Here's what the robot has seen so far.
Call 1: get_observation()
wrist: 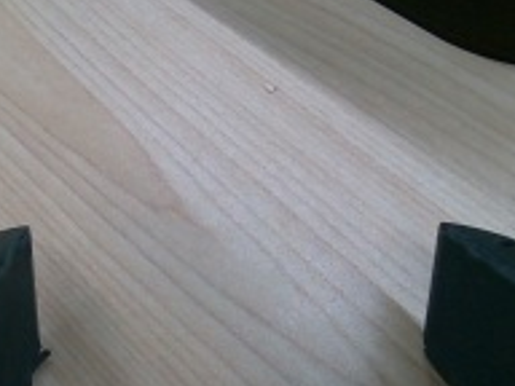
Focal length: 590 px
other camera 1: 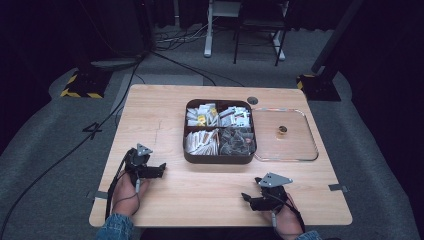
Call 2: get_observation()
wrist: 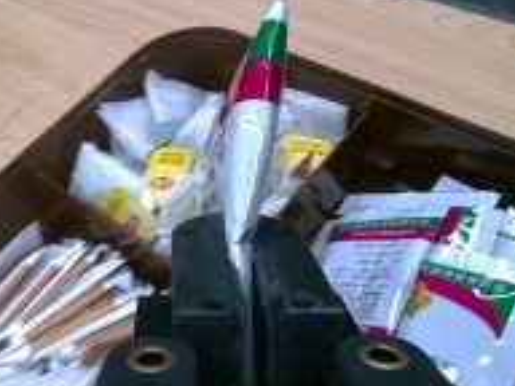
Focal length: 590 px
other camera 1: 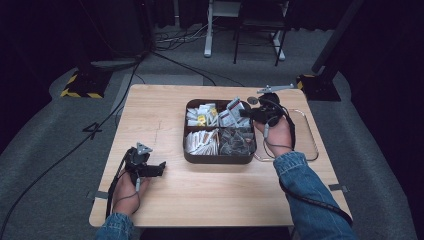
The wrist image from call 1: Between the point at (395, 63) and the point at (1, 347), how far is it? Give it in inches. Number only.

4.4

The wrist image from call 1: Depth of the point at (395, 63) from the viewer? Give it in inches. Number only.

5.7

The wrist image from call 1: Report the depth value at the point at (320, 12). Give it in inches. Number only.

6.0

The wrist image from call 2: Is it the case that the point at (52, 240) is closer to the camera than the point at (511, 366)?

no

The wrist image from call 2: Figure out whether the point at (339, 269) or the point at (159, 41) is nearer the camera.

point at (339, 269)

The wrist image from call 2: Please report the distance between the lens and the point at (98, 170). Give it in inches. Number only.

11.6

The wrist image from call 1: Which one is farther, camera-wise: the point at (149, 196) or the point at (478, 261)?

point at (149, 196)

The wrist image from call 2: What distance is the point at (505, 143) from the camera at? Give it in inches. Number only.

10.3

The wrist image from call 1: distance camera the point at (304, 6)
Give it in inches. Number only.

6.0

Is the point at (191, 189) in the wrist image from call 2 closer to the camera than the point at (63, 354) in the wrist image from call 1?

no

